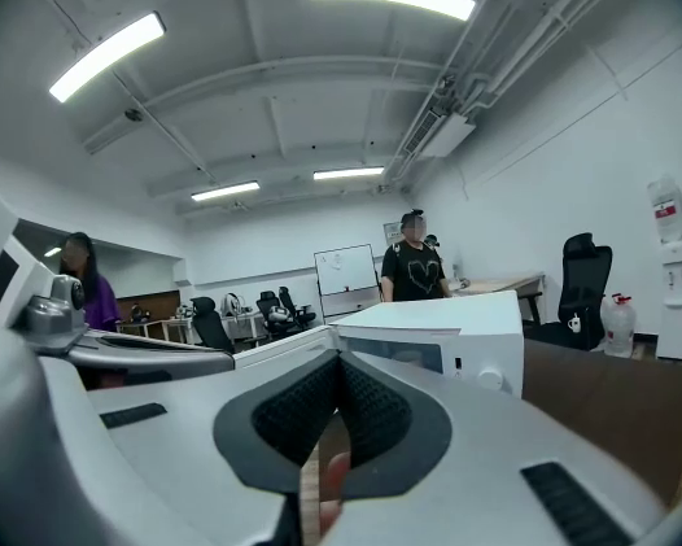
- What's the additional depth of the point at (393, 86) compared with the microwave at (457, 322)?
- about 1.44 meters
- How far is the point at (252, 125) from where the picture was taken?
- about 2.25 meters
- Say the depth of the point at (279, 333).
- about 3.51 meters
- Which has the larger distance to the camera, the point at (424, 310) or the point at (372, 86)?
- the point at (372, 86)
